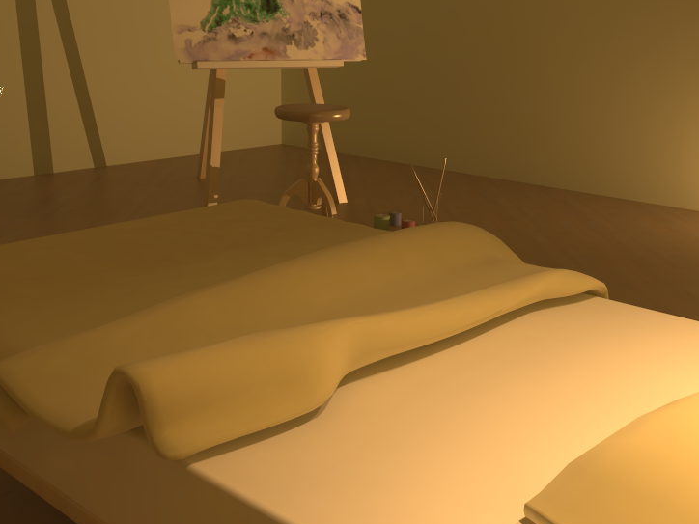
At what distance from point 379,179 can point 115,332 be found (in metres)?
3.94

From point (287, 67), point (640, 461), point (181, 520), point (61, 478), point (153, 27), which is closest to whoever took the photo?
point (640, 461)

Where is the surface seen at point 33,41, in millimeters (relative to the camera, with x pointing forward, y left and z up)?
(4975, 1829, 1281)

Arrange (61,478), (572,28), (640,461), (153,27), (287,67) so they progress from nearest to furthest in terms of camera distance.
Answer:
(640,461)
(61,478)
(287,67)
(572,28)
(153,27)

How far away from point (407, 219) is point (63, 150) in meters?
2.46

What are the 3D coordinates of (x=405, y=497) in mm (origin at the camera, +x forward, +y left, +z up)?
(1065, -70, -290)

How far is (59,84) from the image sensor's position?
5.15 meters

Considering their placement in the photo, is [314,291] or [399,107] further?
[399,107]

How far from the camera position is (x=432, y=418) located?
4.17 ft

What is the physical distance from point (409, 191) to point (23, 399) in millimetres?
3754

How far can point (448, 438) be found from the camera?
1212 millimetres

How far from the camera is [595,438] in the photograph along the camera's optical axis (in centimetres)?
122

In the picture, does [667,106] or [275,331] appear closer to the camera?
[275,331]

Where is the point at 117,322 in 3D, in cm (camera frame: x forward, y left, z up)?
(138, 37, -10)

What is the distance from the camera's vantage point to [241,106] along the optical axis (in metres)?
6.20

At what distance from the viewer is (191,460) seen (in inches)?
45.2

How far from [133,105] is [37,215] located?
1.61m

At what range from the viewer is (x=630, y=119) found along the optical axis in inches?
182

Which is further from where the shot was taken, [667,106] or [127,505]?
[667,106]

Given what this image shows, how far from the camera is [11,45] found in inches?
192

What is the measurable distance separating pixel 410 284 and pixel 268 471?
720 mm

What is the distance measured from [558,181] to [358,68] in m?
1.70

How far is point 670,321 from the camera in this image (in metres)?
1.68
